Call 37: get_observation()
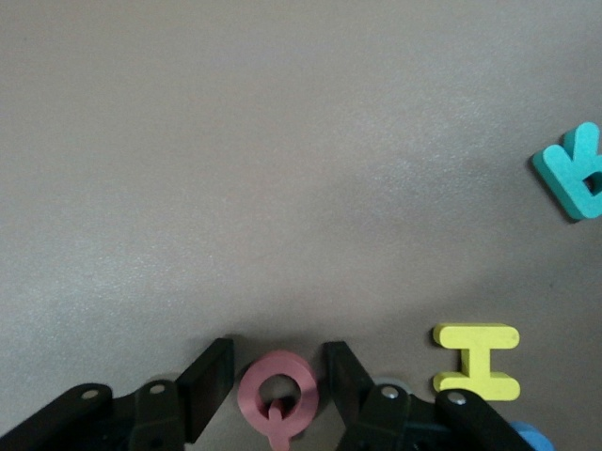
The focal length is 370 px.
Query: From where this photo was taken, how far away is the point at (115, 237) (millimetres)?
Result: 156 millimeters.
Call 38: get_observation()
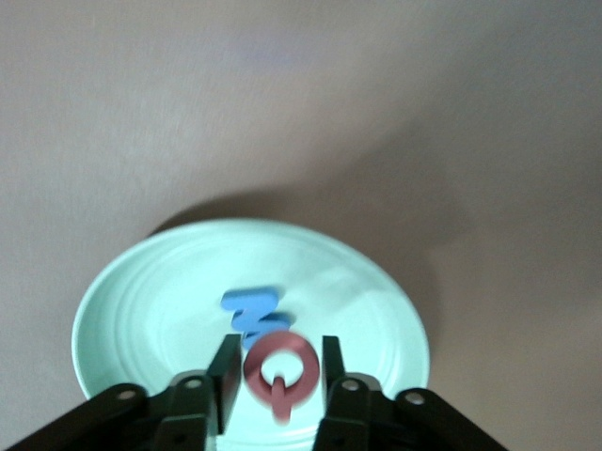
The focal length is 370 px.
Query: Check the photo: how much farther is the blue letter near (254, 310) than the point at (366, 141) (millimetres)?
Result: 28 millimeters.
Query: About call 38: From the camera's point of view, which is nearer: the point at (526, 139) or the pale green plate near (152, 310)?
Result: The point at (526, 139).
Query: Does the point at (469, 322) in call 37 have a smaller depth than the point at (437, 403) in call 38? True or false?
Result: False.
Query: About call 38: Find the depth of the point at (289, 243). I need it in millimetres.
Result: 188 millimeters.
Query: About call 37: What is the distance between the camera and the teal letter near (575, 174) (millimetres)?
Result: 145 millimeters.
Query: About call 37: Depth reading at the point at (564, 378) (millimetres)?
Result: 149 millimeters.
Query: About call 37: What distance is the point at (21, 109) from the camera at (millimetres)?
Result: 159 millimeters.
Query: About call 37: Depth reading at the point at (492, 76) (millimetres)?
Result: 154 millimeters.
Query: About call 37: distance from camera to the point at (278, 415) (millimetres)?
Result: 144 millimeters.
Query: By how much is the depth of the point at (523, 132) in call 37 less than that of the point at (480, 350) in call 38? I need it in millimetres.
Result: 79 millimeters.
